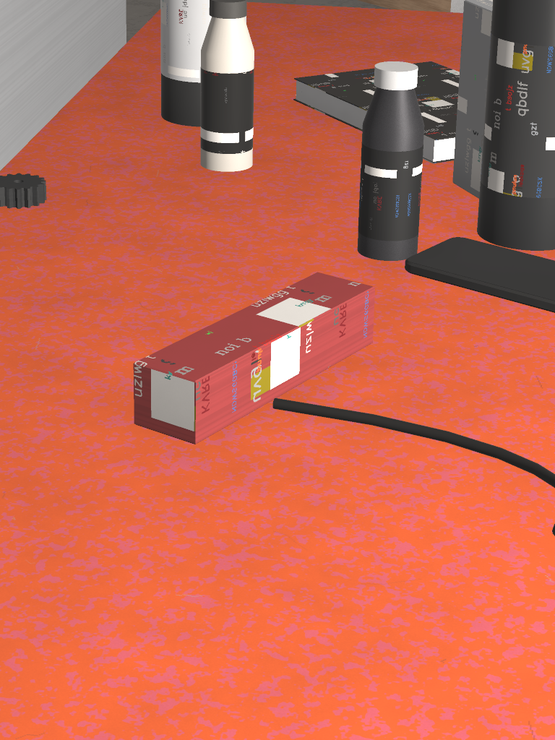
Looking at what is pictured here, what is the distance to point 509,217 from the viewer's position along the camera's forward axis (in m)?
1.278

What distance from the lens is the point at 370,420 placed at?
1000 mm

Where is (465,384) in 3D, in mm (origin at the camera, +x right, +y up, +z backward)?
(113, -8, -1059)

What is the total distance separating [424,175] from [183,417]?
0.537 m

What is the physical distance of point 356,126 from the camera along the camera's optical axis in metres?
1.574

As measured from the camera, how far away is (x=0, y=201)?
134.7 cm

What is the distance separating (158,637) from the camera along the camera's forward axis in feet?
2.600

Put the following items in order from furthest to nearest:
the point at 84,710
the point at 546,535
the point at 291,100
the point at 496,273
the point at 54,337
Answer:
the point at 291,100
the point at 496,273
the point at 54,337
the point at 546,535
the point at 84,710

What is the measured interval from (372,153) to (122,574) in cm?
48.1

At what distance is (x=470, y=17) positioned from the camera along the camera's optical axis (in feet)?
4.478

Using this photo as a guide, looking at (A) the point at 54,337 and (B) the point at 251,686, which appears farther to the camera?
(A) the point at 54,337

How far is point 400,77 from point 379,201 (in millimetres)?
89

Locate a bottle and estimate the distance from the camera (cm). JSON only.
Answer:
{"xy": [227, 89], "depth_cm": 141.7}

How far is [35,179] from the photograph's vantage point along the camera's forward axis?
1363 millimetres

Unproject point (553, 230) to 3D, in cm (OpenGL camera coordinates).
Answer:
(20.0, 10.1, -127.9)

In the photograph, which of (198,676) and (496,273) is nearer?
(198,676)

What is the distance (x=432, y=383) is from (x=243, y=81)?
45.0cm

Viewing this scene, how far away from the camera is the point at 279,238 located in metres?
1.296
